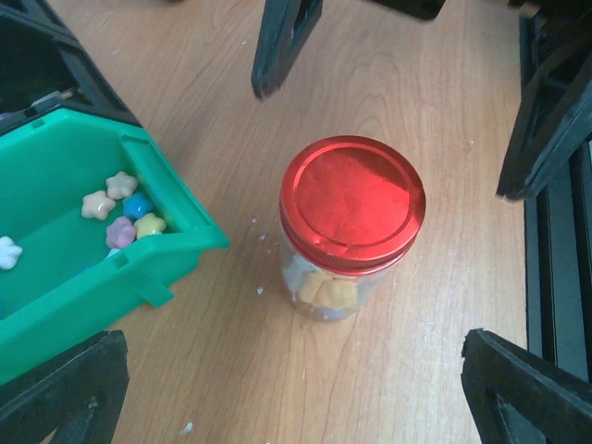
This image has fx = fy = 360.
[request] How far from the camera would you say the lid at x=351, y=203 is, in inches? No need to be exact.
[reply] It's 6 inches away.
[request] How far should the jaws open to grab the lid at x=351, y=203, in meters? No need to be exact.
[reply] Something like 0.06 meters.
